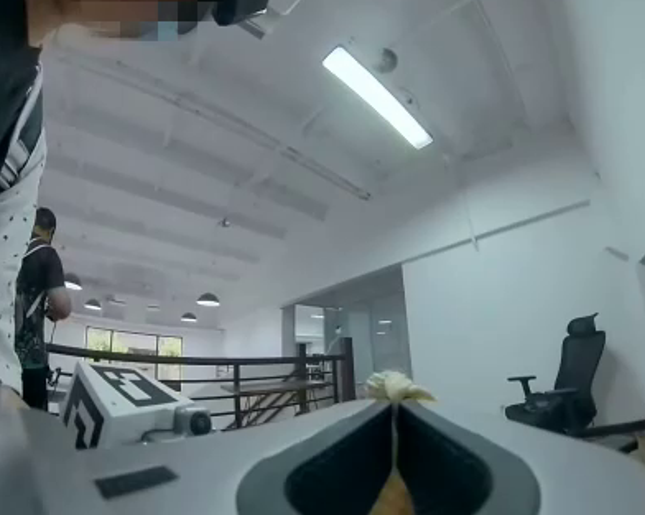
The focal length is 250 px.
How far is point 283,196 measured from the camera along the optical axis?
13.550 ft

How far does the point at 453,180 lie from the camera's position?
2.73 meters

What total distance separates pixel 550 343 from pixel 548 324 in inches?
6.72

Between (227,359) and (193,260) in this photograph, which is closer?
(227,359)

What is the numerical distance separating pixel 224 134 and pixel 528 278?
3821 mm

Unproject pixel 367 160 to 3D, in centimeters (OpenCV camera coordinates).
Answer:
(56.1, -131.9, 324.1)

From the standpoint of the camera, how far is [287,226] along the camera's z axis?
525.8 centimetres

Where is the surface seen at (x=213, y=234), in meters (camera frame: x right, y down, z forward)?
(-2.305, -0.492, 5.335)

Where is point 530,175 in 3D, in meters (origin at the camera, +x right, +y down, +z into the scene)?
(2.100, -0.941, 1.955)

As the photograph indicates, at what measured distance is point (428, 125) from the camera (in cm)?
245.2

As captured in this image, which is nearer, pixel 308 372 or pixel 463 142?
pixel 463 142

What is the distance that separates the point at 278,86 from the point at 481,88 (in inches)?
78.84

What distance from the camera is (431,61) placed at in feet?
5.84

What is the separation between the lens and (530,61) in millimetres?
1337

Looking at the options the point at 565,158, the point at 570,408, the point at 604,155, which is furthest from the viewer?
the point at 565,158

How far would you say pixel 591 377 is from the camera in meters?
0.88

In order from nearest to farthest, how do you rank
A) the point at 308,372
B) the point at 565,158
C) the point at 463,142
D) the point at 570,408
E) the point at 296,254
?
the point at 570,408 < the point at 565,158 < the point at 463,142 < the point at 308,372 < the point at 296,254

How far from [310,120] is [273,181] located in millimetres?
1413

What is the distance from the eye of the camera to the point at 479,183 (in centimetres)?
243.3

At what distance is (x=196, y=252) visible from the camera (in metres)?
5.73

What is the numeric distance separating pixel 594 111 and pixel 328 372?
3.97 m

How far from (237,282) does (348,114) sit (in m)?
5.86

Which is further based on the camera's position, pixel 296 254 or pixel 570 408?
pixel 296 254
